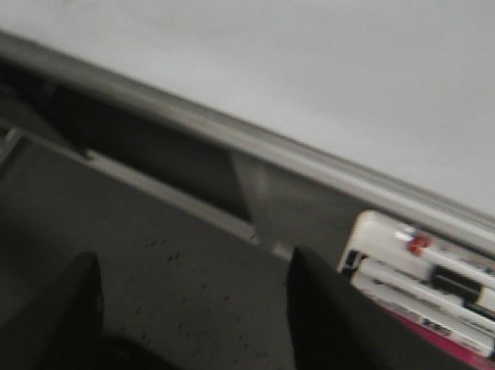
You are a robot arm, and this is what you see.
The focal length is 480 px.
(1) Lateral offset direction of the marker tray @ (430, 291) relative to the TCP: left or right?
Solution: Relative to the gripper, the marker tray @ (430, 291) is on the right.
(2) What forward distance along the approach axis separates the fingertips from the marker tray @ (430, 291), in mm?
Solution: The approach-axis offset between the TCP and the marker tray @ (430, 291) is 195 mm.
